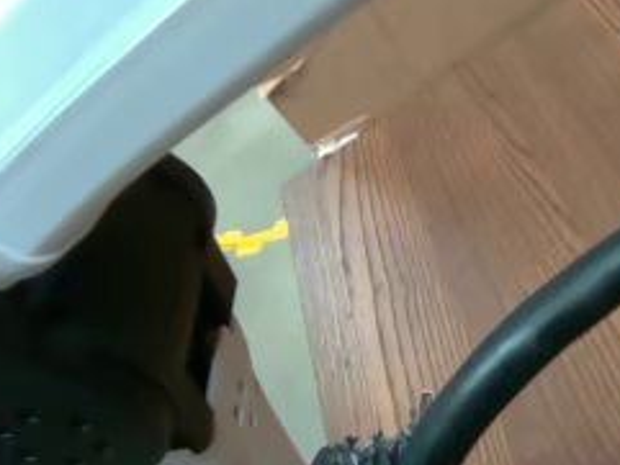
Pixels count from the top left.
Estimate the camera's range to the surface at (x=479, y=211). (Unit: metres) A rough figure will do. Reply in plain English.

Along the camera's viewing axis, the surface at (x=479, y=211) is 0.75 m out.

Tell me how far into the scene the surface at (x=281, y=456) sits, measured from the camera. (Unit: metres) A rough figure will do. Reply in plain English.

From where the picture was taken, the surface at (x=281, y=456) is about 0.34 m away.

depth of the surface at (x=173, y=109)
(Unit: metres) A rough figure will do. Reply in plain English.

The z-distance from the camera to the surface at (x=173, y=109) is 0.17 m.

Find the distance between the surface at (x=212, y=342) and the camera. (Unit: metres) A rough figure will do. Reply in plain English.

The distance from the camera to the surface at (x=212, y=342) is 0.29 m.

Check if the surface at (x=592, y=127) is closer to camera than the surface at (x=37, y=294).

Nope

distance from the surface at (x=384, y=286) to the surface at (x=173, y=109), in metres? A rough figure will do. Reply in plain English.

Between the surface at (x=384, y=286) and the surface at (x=173, y=109), the distance is 0.61 m.

